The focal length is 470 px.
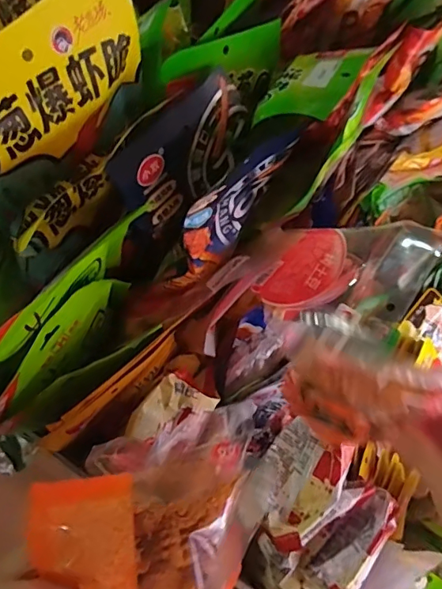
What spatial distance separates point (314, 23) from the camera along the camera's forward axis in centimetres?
54.5

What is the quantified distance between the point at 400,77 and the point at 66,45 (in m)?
0.391

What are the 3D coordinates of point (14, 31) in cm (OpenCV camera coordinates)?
(-12.8, -16.4, 29.8)

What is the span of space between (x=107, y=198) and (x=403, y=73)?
380 millimetres

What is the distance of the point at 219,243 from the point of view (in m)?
0.446

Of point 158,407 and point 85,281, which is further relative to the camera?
point 158,407

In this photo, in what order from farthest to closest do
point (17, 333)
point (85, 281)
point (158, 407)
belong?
1. point (158, 407)
2. point (85, 281)
3. point (17, 333)

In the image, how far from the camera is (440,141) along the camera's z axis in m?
0.602

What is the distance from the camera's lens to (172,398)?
42.6cm

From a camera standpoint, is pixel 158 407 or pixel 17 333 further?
pixel 158 407

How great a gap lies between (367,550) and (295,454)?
0.322 feet

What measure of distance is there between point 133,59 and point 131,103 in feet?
0.133

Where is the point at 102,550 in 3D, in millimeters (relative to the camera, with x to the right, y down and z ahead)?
(-66, 142, 261)

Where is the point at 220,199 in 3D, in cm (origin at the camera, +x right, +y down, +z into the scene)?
(0.0, -8.1, 40.5)

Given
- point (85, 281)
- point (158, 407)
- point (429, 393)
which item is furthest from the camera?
point (158, 407)

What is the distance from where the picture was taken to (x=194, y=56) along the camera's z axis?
42.1 centimetres

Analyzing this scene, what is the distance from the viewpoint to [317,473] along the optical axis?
41.1 cm

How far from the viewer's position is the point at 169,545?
0.898ft

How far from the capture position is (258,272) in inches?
17.79

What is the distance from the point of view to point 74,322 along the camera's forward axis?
15.54 inches

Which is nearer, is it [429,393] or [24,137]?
[429,393]

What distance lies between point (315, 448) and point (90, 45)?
1.216 ft

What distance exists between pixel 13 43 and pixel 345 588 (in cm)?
48.4
